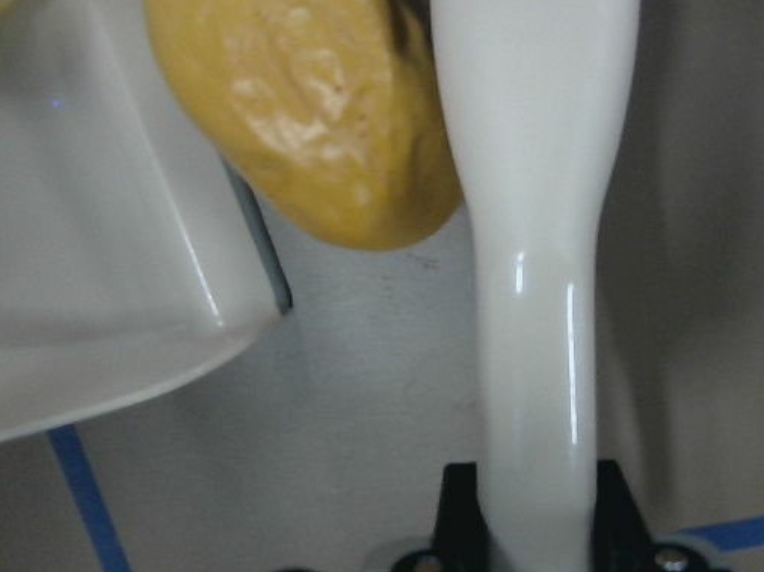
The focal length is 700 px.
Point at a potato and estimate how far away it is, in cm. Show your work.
Location: (292, 55)
Opposite edges: (199, 128), (405, 2)
Size in pixels = √((405 - 199)² + (128 - 2)²) = 241 px
Actual size ≈ 5.2 cm
Distance = focal length · actual size / size in pixels = 700 · 5.2 / 241 = 15.1 cm
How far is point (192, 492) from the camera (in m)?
0.223
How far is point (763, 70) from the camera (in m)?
0.183
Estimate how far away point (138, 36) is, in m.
0.193
